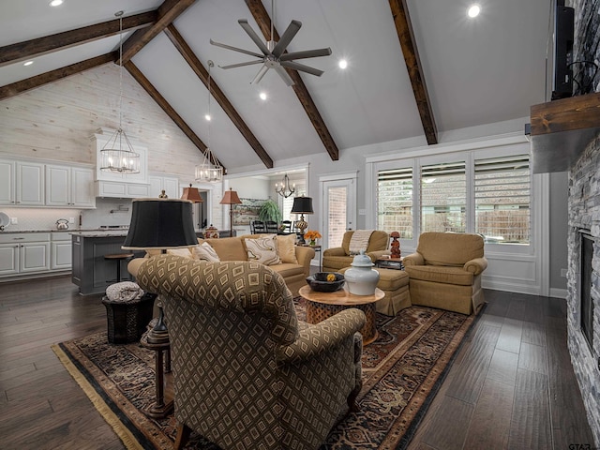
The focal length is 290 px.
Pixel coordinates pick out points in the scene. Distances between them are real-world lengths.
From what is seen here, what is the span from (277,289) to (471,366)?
2.10m

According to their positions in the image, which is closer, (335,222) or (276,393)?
(276,393)

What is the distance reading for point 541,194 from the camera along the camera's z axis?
438cm

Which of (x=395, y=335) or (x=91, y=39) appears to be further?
(x=91, y=39)

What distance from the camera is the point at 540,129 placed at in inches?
58.4

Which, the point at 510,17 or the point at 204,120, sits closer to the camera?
the point at 510,17

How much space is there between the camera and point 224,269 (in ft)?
3.39

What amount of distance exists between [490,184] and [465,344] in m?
3.20

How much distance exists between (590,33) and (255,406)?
2.71m

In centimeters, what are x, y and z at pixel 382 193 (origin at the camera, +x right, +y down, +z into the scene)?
(169, -65, 604)

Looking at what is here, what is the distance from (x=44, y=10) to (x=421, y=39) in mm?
4813

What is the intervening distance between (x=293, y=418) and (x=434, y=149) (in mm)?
5282

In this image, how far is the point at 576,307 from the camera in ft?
7.30

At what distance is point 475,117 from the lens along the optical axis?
191 inches

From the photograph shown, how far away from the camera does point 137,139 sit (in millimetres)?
7414

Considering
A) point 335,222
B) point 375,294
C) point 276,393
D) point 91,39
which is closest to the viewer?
point 276,393

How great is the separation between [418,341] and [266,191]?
33.6 feet

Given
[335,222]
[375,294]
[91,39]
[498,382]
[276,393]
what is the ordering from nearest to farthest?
[276,393] → [498,382] → [375,294] → [91,39] → [335,222]

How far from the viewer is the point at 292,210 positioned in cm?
534

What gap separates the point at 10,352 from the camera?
246 cm

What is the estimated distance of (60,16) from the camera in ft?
12.7

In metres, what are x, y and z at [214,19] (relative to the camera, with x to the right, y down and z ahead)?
(-1.48, -3.55, 5.07)

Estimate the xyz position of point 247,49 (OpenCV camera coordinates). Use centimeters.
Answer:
(-93, -314, 524)
